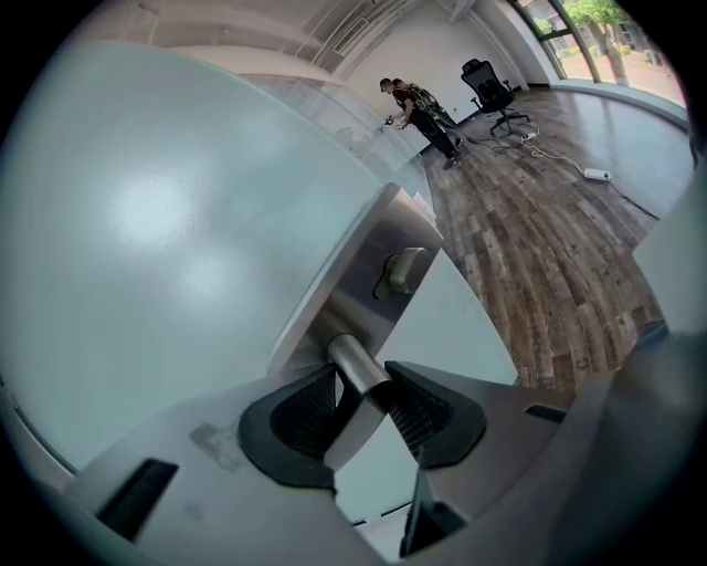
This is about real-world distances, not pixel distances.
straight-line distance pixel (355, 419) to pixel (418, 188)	2417 mm
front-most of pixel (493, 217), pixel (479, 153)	Pixel (493, 217)
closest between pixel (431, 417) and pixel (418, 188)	Pixel (431, 417)
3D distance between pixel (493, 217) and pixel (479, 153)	1579 mm
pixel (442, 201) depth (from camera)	1952 mm
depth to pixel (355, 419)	83 mm
